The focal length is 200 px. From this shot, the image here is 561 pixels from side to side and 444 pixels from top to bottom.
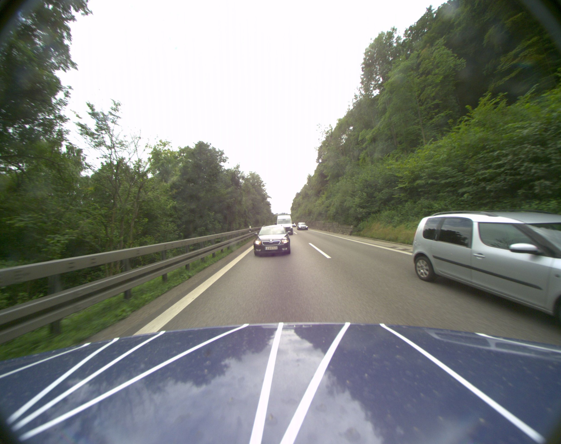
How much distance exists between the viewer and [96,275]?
10.8 ft

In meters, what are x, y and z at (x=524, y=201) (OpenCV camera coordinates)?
(10.86, -0.99, 8.80)

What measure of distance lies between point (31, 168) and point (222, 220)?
20829mm

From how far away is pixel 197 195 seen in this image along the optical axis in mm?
20447

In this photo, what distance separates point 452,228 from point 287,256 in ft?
20.0

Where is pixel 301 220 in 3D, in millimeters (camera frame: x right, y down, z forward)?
(7414, -1503, 71942)

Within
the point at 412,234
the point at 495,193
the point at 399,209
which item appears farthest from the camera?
the point at 399,209

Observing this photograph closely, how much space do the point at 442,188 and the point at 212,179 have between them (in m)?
18.8

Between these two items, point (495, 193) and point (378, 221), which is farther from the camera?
point (378, 221)

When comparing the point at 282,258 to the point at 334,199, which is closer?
the point at 282,258

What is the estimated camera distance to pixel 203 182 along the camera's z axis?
760 inches

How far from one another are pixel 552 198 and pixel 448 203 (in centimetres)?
436

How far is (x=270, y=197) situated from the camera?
7037 centimetres

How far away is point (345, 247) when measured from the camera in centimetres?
1197

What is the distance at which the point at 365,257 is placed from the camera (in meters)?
8.53

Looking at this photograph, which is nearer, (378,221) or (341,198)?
(378,221)

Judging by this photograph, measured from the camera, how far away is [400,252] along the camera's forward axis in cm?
560

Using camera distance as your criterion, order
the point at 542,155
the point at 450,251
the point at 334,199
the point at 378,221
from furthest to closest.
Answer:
the point at 334,199 → the point at 378,221 → the point at 542,155 → the point at 450,251

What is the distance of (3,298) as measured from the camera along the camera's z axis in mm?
2183

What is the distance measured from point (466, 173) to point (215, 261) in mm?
14480

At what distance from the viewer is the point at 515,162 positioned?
8237 millimetres

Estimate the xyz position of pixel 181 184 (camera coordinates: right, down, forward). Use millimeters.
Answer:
(-9305, -3668, 18329)

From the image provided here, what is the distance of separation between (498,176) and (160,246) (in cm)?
1952
